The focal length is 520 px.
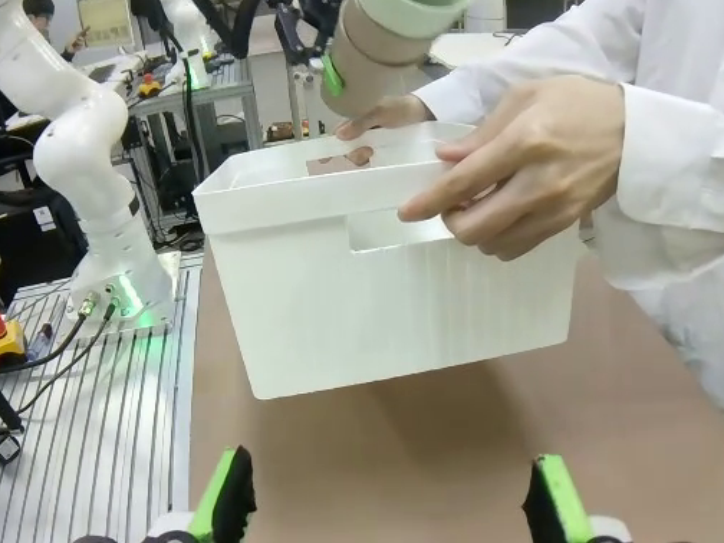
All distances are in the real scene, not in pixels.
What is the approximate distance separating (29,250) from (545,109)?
2.342 m

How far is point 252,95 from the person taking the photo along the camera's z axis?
7.281ft

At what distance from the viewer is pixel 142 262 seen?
88.8cm

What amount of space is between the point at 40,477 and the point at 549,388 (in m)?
0.726

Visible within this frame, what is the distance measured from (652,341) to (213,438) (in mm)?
554

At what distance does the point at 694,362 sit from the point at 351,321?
0.498 meters

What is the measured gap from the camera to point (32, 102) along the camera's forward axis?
0.663 meters

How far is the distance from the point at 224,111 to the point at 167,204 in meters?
0.948

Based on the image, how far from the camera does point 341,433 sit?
0.524 m

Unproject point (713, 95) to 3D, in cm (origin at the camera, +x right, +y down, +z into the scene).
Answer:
(36.2, -18.6, 42.3)

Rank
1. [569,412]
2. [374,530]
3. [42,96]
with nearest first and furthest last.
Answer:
[374,530] → [569,412] → [42,96]

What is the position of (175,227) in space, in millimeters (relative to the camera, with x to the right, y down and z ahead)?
(-985, -239, 2604)

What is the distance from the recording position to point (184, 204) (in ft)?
8.709

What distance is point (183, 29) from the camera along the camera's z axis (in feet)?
6.428

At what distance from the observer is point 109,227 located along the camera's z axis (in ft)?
2.676

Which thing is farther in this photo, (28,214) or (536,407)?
(28,214)

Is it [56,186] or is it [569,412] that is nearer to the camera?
[569,412]

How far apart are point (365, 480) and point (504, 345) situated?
194 millimetres

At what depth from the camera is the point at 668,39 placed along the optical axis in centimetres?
47.4

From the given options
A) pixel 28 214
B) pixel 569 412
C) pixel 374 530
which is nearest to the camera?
pixel 374 530

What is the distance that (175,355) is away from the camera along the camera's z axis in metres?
0.834

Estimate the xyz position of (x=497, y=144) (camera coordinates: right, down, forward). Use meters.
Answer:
(0.073, -0.069, 0.265)

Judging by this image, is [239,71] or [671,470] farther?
[239,71]
